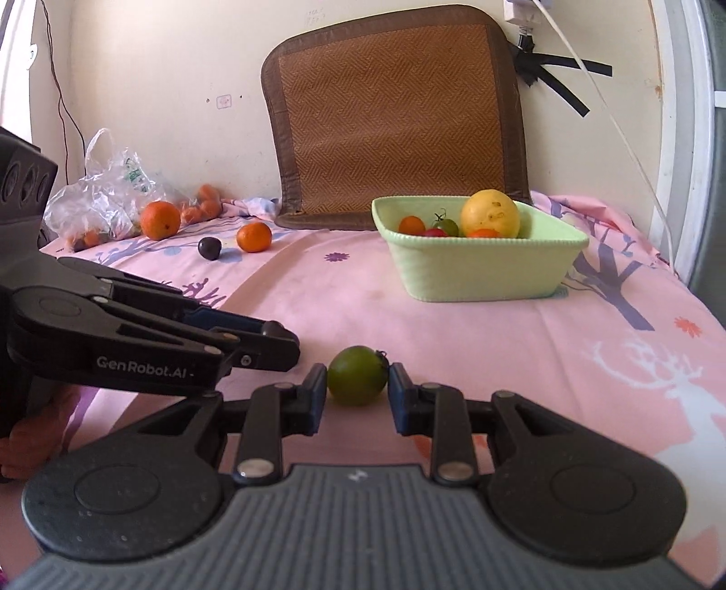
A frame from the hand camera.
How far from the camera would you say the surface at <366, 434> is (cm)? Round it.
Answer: It's 15 centimeters away.
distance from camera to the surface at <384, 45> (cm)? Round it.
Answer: Roughly 40 centimeters.
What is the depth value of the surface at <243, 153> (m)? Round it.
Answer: Roughly 0.56 meters from the viewpoint.
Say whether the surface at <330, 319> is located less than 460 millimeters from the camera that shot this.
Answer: Yes
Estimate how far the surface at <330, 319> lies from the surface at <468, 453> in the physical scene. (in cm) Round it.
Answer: approx 18 centimeters
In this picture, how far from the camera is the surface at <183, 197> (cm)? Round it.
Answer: Its depth is about 59 centimeters.
